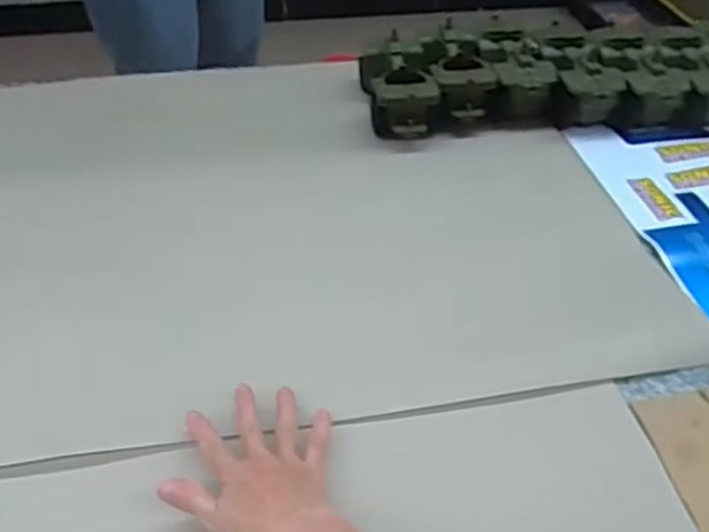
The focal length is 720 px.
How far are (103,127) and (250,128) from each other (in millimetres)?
188

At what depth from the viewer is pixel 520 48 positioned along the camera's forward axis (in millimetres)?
908

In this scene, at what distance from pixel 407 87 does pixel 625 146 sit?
282mm

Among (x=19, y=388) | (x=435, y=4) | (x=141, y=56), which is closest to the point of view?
(x=19, y=388)

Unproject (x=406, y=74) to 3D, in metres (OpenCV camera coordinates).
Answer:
(0.063, -0.234, 0.879)

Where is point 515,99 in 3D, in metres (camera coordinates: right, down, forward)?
(0.198, -0.204, 0.884)

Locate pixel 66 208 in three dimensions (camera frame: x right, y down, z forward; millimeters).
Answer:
(-326, -65, 812)

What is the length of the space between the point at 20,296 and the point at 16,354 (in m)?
0.070

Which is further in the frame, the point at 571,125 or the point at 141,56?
the point at 141,56

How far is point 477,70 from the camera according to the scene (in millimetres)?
887

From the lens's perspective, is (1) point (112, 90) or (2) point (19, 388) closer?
(2) point (19, 388)

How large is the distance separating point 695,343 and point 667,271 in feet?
0.302

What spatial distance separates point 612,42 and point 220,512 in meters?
0.793

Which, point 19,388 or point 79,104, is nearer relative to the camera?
point 19,388

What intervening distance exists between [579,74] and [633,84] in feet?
0.215

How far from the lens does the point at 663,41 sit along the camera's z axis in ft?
3.123

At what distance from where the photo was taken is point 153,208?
834 millimetres

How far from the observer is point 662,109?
0.877 metres

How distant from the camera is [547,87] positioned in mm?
880

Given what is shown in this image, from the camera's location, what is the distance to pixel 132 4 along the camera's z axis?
136.5 cm

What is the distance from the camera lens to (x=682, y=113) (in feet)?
2.893

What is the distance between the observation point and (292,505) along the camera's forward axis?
1.508ft

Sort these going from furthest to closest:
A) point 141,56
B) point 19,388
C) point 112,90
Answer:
point 141,56 → point 112,90 → point 19,388
